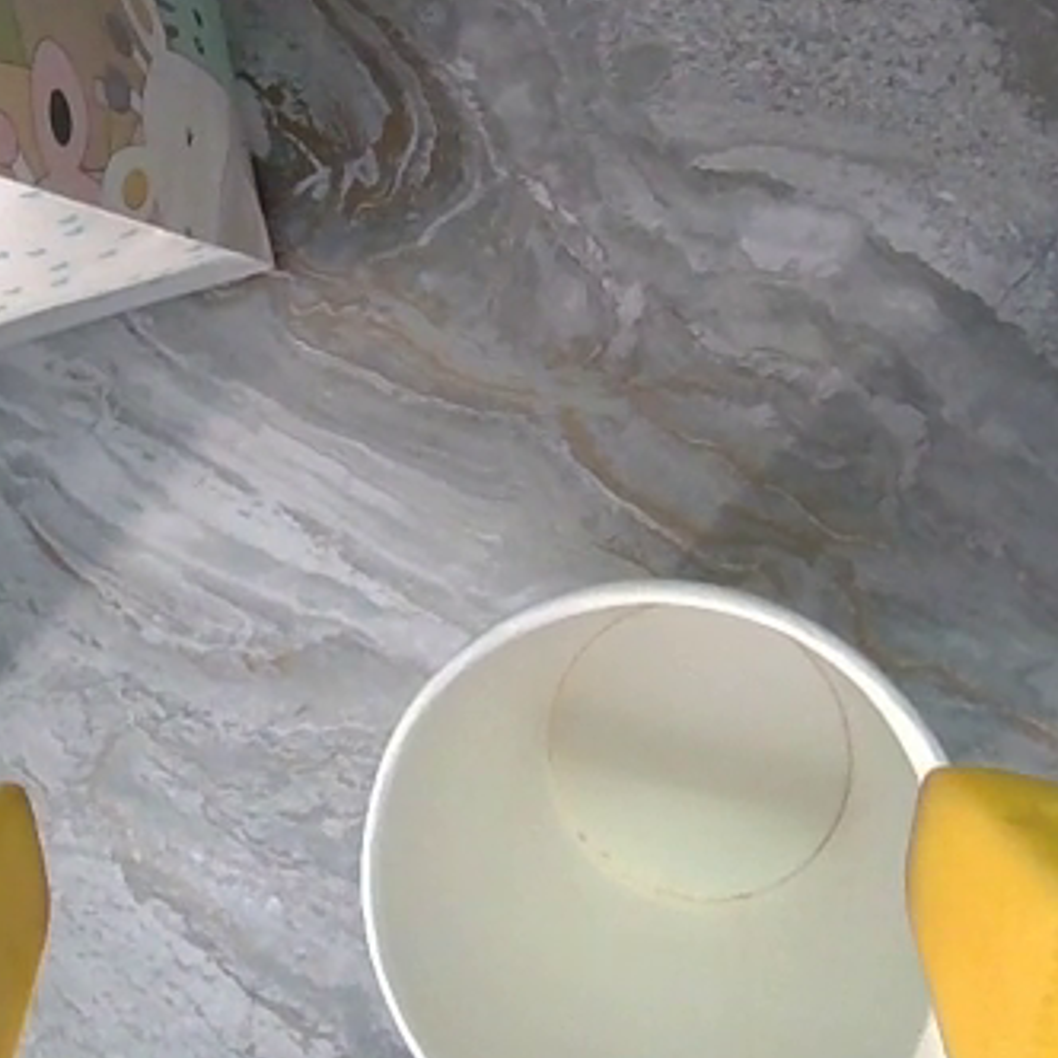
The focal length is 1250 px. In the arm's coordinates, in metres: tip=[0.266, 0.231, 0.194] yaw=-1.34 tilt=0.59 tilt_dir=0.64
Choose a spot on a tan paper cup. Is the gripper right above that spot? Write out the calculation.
Tan paper cup: pixel (638, 820)
Where the gripper would land: (691, 610)
Error right in the image ≈ -0.012 m
Error up in the image ≈ -0.044 m
Image right, in the arm's axes = (cos(yaw), sin(yaw)) = (cos(-1.34), sin(-1.34)) = (0.229, -0.973)
Image up, in the arm's axes = (-sin(yaw), cos(yaw)) = (0.973, 0.229)
Move = error right × image right + error up × image up = -0.012 × (0.229, -0.973) + (-0.044) × (0.973, 0.229) = (-0.046, 0.002) m
Target = tip + move = (0.266, 0.231) + (-0.046, 0.002) = (0.220, 0.233) m
Length of the move = √((-0.046)² + 0.002²) = 0.046 m
Lined up (within 0.02 m)? 0.046 ≥ 0.02, so no
